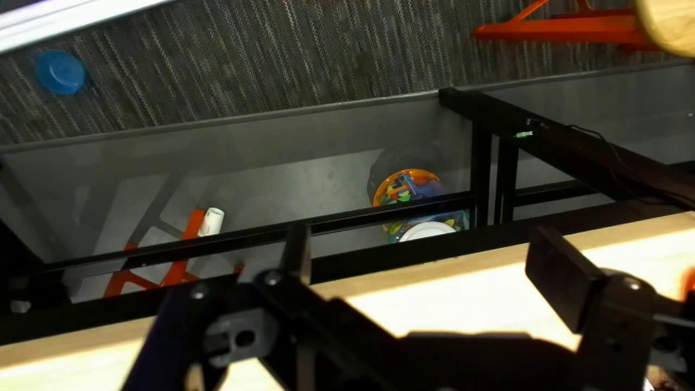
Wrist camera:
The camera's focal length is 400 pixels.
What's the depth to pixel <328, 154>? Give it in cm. ~144 cm
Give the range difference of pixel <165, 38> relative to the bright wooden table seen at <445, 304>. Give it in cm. ~77 cm
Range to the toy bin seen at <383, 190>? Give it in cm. ~149 cm
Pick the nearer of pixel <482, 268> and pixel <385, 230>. Pixel <482, 268>
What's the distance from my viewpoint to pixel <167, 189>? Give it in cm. ~140 cm
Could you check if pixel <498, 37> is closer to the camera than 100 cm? No
